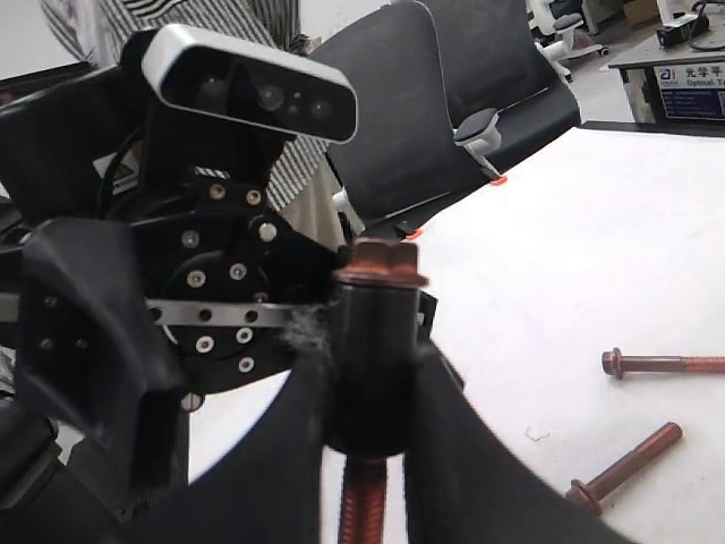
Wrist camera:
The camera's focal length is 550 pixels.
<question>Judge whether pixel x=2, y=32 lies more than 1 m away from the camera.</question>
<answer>Yes</answer>
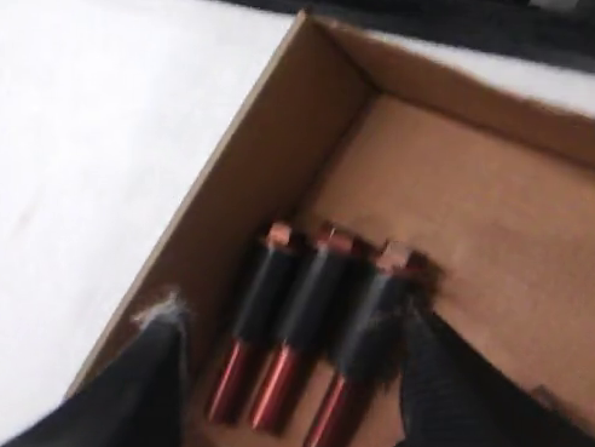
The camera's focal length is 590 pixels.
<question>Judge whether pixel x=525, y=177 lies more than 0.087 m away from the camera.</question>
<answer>Yes</answer>
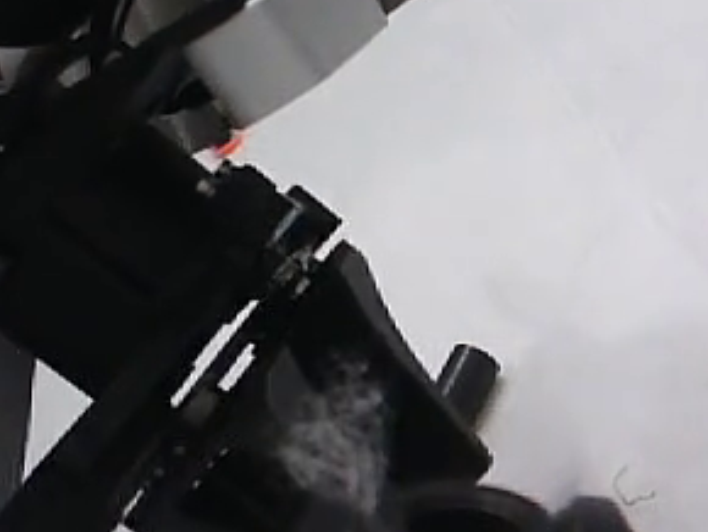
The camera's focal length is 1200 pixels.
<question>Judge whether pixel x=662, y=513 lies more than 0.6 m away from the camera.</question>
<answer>No</answer>
